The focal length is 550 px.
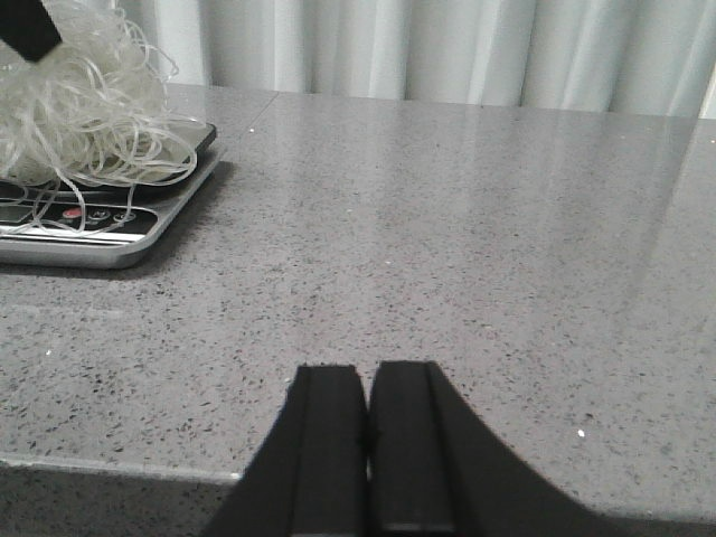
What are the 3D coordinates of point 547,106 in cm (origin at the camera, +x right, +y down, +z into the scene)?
(27.9, -21.5, 80.1)

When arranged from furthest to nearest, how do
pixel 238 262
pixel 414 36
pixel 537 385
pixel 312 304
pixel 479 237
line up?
1. pixel 414 36
2. pixel 479 237
3. pixel 238 262
4. pixel 312 304
5. pixel 537 385

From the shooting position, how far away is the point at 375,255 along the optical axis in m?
0.357

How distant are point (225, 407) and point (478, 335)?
13.3 cm

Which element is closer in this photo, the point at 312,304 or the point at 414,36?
the point at 312,304

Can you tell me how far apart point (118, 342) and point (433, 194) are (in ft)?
0.940

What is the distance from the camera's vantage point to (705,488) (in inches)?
8.23

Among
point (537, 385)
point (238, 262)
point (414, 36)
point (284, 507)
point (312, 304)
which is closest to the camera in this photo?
point (284, 507)

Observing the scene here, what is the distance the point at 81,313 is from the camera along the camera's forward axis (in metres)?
0.278

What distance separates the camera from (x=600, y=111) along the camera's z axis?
811mm

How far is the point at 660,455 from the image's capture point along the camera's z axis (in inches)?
8.75

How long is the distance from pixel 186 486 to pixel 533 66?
29.23 inches

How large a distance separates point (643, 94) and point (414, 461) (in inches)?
34.39

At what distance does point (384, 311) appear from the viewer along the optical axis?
0.300m

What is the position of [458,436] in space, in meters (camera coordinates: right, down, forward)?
(0.015, 0.027, 0.081)

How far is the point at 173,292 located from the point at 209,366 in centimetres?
6.8

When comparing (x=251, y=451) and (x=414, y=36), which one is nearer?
(x=251, y=451)

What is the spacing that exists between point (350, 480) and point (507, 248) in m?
0.327

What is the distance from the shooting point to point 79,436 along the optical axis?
0.210 meters

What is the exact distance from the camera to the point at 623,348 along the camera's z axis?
286mm

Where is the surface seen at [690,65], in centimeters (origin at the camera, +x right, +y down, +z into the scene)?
(47.3, -26.7, 78.1)

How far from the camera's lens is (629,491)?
0.205 m

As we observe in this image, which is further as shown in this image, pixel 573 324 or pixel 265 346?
pixel 573 324
